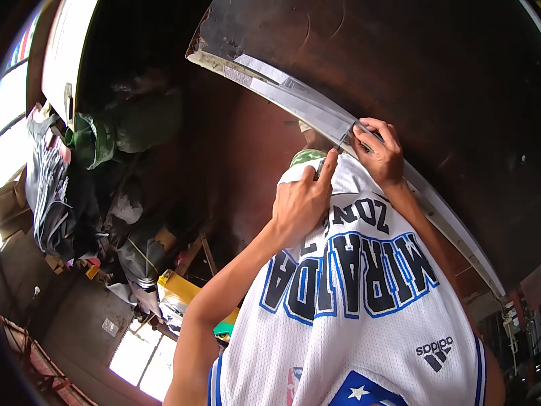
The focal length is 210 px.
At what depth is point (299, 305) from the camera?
20.5 centimetres

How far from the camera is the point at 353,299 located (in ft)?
0.584

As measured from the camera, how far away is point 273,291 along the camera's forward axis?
0.240m

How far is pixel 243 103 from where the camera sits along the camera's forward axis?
3.846ft

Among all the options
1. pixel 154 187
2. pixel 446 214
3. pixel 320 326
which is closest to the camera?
pixel 320 326

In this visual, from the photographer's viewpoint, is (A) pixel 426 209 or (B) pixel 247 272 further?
(A) pixel 426 209

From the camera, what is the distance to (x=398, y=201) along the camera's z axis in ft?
1.069

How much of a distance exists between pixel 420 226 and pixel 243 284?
0.325 metres

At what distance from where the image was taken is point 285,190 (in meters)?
0.312

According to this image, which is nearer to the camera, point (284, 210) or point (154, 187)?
point (284, 210)

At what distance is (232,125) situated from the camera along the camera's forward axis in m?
1.265

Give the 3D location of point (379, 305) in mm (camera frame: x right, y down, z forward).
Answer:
(114, 111, 182)

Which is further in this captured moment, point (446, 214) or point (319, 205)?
point (446, 214)

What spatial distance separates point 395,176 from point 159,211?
1648 mm

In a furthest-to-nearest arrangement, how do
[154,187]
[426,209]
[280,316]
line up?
[154,187] > [426,209] > [280,316]

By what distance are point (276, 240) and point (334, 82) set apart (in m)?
0.313

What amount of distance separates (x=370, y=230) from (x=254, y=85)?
0.317 m

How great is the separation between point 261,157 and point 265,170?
0.351ft

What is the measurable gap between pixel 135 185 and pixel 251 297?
189.7cm

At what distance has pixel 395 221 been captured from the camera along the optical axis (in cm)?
28.8

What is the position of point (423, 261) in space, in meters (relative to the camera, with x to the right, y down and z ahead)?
(0.198, 0.078, 0.211)

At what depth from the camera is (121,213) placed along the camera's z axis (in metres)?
1.906

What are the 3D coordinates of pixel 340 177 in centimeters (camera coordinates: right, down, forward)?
(14.7, -5.4, 41.8)
